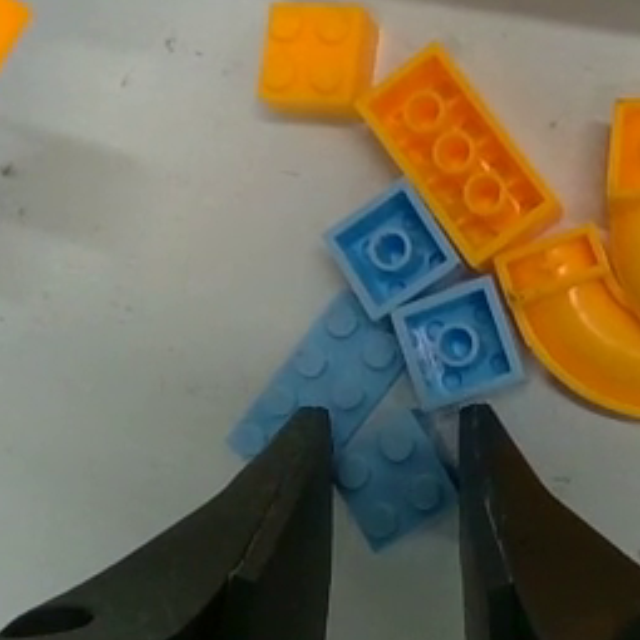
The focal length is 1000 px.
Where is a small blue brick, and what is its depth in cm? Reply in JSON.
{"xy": [455, 332], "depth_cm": 14.9}
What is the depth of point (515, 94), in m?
0.158
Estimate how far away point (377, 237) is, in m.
0.149
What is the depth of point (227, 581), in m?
0.084
